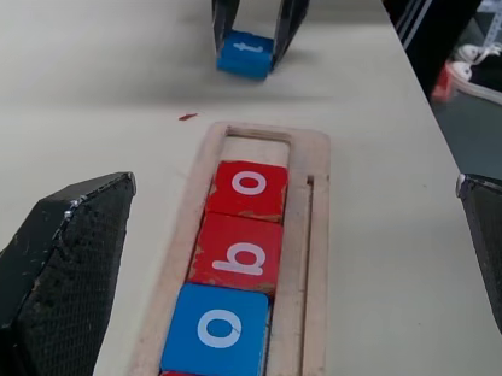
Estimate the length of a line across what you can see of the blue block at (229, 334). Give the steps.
Real size ≈ 3.1 cm
Opposite edges: (170, 325), (264, 340)
Size in pixels = sqrt((264 - 170)^2 + (340 - 325)^2) = 95 px
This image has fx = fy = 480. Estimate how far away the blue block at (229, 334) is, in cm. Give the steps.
Distance from the camera = focal length * real size / size in pixels = 480 * 3.1 / 95 = 15.7 cm
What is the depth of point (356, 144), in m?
0.245
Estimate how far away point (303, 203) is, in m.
0.209
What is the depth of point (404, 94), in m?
0.281
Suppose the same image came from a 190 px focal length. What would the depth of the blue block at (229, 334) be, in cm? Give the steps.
Distance from the camera = focal length * real size / size in pixels = 190 * 3.1 / 95 = 6.2 cm
